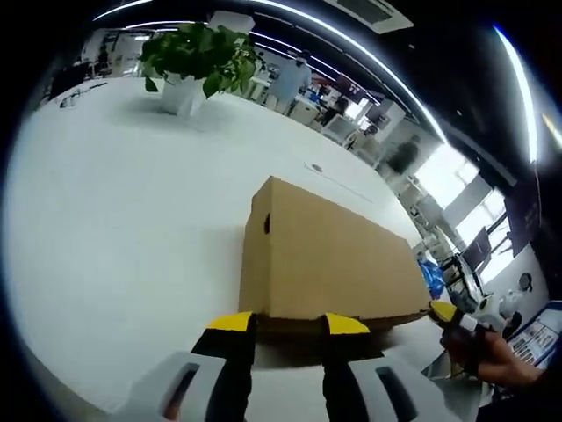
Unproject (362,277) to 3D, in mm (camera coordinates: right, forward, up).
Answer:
(69, 161, -46)

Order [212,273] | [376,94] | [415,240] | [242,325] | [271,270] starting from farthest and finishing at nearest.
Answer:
[376,94] > [415,240] > [212,273] > [271,270] > [242,325]

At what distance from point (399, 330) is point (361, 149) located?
314.1 centimetres

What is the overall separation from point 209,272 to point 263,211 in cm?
9.5

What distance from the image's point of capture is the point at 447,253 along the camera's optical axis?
1.50 meters

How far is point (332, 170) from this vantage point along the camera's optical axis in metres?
0.62

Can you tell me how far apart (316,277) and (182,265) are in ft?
0.48

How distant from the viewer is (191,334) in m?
0.14

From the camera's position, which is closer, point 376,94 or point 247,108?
point 247,108

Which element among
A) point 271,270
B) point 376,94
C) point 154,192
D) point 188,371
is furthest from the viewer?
point 376,94

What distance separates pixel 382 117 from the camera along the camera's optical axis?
2.60 meters

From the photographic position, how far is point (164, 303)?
0.471ft

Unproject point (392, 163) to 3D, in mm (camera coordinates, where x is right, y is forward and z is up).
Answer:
(1821, 2737, 1151)

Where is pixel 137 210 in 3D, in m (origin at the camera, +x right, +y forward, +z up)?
(-0.199, 0.182, 0.024)

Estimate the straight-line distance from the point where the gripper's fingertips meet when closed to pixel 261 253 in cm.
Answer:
4.3

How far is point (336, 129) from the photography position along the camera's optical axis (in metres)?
2.29

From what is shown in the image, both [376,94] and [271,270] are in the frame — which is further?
[376,94]

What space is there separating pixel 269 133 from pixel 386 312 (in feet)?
1.99

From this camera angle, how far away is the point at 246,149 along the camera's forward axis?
0.41 meters

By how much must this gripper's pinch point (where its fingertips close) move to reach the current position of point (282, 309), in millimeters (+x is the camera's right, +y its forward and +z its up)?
(-2, -16, 0)

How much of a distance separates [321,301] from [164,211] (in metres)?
0.22

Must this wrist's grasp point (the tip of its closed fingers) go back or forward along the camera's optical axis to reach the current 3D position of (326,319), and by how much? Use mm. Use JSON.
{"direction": "back", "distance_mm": 23}

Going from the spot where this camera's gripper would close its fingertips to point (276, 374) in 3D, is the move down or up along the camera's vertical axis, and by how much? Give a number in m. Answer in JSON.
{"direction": "down", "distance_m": 0.102}

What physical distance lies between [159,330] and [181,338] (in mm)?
23

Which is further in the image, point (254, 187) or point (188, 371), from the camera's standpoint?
point (254, 187)

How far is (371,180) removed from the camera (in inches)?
33.53

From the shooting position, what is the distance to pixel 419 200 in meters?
3.24
